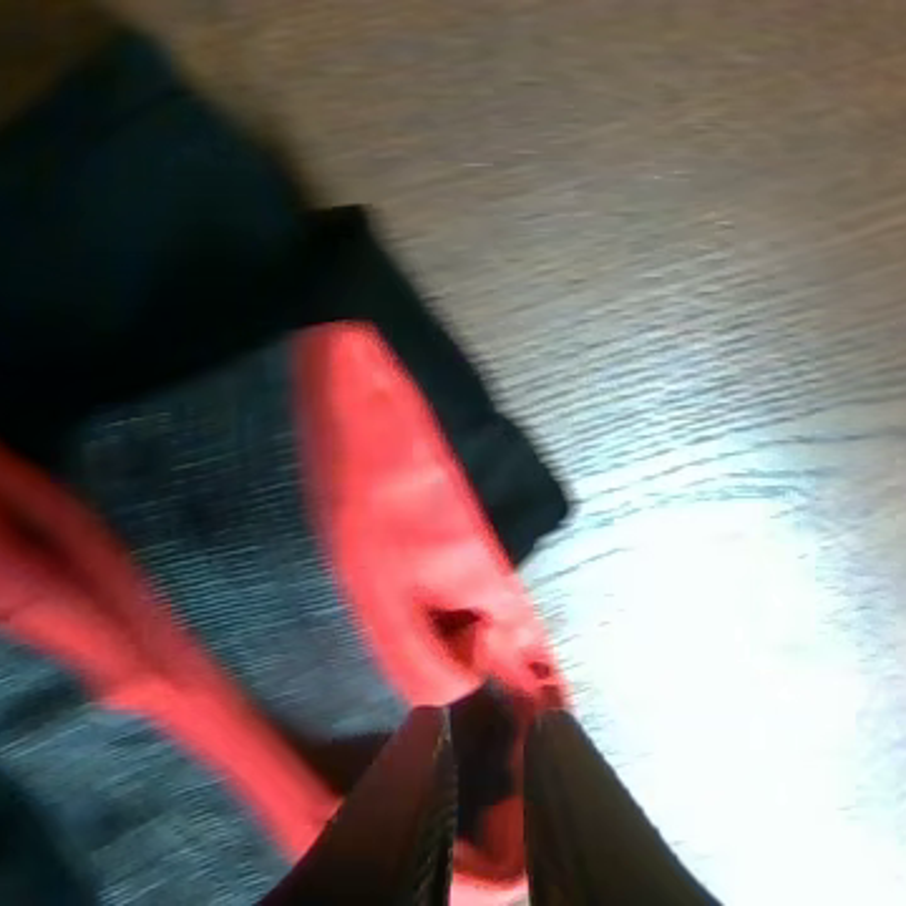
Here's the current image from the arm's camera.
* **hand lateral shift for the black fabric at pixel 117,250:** Left 2.7 inches
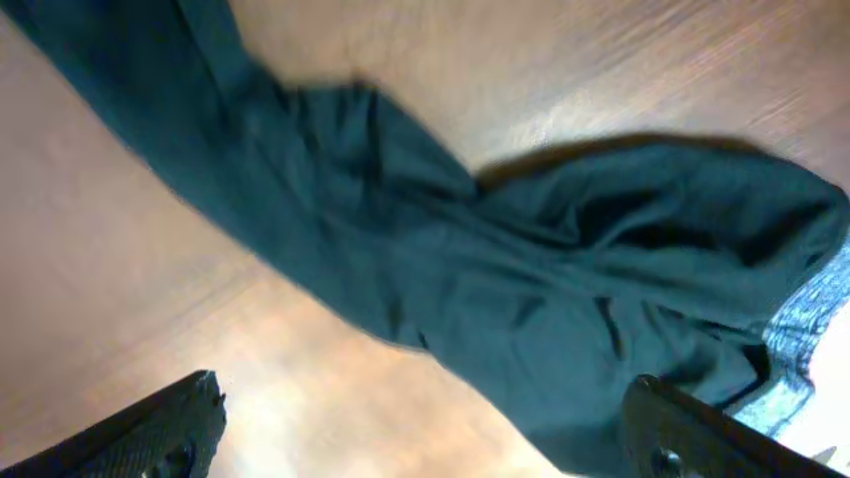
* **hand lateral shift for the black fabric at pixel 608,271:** Right 4.9 inches
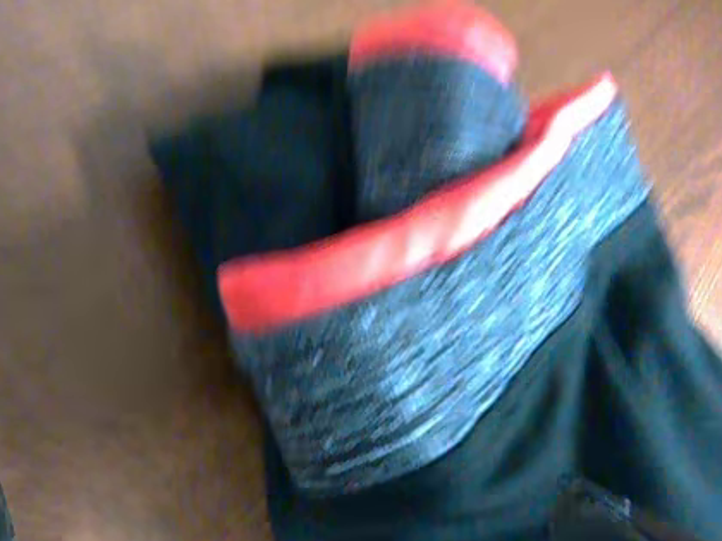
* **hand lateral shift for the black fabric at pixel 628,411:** Right 4.6 inches
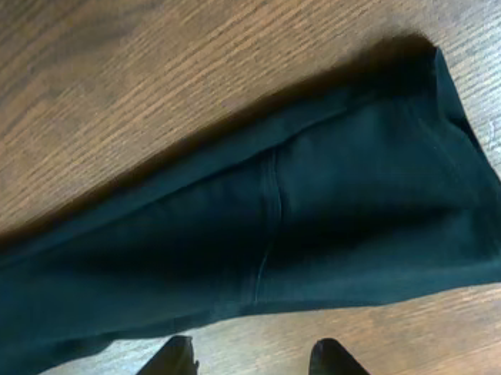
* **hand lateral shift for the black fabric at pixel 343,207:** Right 1.5 inches
